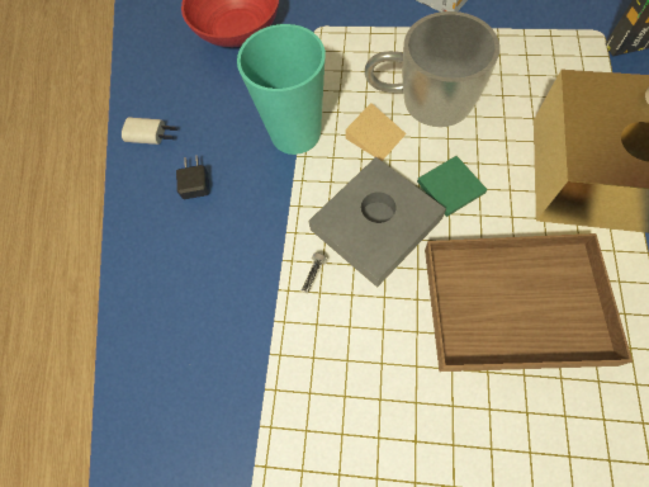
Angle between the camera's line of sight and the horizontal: 66°
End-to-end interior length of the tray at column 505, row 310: 15.0cm
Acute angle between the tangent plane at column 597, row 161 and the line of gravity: 90°
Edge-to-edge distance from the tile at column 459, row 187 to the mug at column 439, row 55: 4.1cm
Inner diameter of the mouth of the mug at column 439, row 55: 8.4cm
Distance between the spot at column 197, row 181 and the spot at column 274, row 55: 15.0cm
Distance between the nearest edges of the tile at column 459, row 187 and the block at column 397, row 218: 0.5cm
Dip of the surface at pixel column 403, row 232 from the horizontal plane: 0°
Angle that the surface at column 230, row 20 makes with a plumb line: 90°
